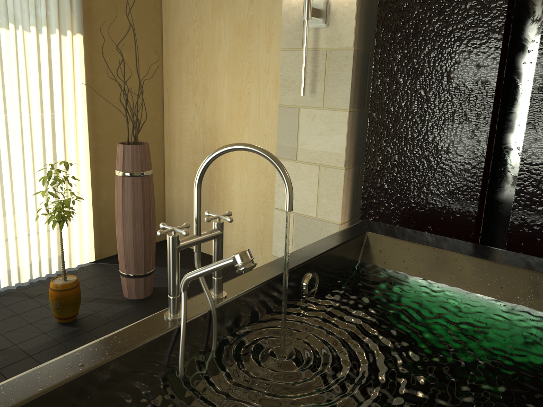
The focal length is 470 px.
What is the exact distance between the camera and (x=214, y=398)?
1.10 m

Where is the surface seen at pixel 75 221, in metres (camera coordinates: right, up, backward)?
(-1.38, -0.18, -3.31)

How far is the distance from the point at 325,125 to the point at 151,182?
43.7 inches

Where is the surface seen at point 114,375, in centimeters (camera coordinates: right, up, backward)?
(-35, -40, -106)

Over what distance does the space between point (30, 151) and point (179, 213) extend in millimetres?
1270

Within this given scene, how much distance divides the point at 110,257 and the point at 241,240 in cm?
103

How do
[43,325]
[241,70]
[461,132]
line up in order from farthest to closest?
[241,70] → [43,325] → [461,132]

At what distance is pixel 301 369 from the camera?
3.98 ft

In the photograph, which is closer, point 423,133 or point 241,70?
point 423,133

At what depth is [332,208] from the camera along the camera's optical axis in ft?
8.57

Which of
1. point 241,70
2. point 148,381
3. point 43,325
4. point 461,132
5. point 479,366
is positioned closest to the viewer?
point 148,381

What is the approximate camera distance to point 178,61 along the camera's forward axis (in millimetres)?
3623

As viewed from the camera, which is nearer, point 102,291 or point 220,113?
point 102,291

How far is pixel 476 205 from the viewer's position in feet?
7.08

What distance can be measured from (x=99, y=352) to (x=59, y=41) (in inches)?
101

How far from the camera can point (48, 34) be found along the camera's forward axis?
9.66 ft

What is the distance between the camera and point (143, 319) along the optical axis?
1.21 m

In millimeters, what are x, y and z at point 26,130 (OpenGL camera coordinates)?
(-1535, 415, -2944)

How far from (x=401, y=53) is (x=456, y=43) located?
0.26 meters

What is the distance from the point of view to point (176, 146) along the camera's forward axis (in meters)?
3.80

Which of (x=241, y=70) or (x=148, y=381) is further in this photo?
(x=241, y=70)

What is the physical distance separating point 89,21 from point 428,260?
2703mm

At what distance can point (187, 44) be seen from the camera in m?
3.53
